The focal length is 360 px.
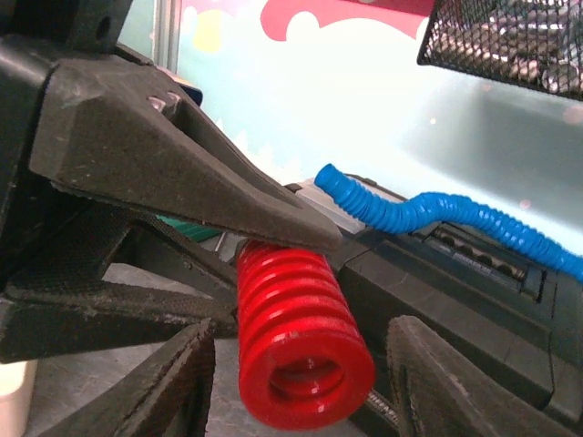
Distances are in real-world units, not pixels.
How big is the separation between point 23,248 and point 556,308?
0.34 m

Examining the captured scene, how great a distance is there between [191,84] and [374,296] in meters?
0.57

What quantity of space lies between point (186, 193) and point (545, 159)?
1.379 feet

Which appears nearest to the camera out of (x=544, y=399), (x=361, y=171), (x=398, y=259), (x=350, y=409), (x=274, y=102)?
(x=350, y=409)

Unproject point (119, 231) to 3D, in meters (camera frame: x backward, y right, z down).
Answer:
(-0.113, -0.054, 0.005)

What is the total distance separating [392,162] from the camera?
47.3cm

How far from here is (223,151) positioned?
0.342ft

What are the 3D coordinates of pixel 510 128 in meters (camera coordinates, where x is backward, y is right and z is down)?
(-0.383, 0.243, -0.096)

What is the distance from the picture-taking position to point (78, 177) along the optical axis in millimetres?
63

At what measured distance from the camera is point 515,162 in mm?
388

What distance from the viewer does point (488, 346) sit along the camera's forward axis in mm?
244

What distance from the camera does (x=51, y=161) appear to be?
6.0cm

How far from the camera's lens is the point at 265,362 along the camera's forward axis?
77 millimetres

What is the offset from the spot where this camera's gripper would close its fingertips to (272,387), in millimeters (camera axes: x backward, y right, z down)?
(12, -5, 7)

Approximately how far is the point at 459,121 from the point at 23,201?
0.44 meters

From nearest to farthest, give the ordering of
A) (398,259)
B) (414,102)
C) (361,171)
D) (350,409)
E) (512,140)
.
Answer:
(350,409) < (398,259) < (512,140) < (414,102) < (361,171)

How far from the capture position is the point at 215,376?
37.0 centimetres

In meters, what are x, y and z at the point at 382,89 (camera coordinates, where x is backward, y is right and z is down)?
(-0.460, 0.122, -0.166)

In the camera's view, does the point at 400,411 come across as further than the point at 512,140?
No

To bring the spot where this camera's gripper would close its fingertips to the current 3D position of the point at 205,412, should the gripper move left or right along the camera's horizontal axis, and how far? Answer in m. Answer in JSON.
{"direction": "left", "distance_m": 0.021}

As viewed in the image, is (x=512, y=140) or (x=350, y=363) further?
(x=512, y=140)

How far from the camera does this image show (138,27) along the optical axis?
0.64 metres

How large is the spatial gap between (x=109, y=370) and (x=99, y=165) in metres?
0.36

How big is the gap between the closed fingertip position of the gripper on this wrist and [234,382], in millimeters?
312

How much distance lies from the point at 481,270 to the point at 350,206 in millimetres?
128

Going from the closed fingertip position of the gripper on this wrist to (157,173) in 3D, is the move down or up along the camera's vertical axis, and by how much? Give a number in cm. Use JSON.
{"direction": "up", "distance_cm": 4.2}

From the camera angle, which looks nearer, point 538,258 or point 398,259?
point 398,259
